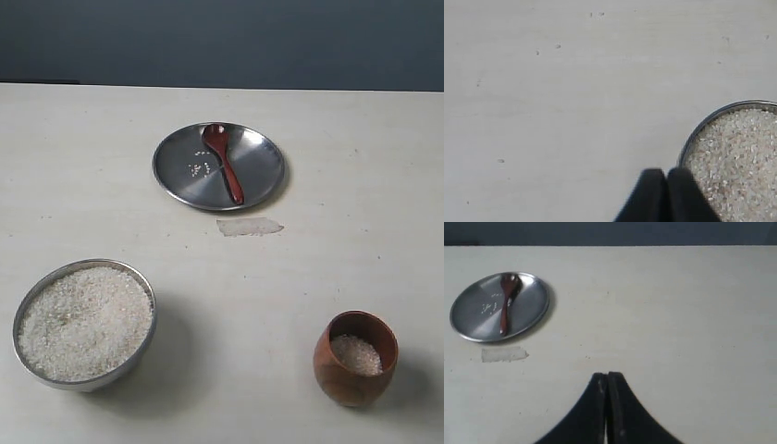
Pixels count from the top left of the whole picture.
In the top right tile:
left or right from the fingertips to the bowl located at <771, 192>:
right
the bowl located at <771, 192> forward offset from the gripper tips along the tool axis (millimeters):
185
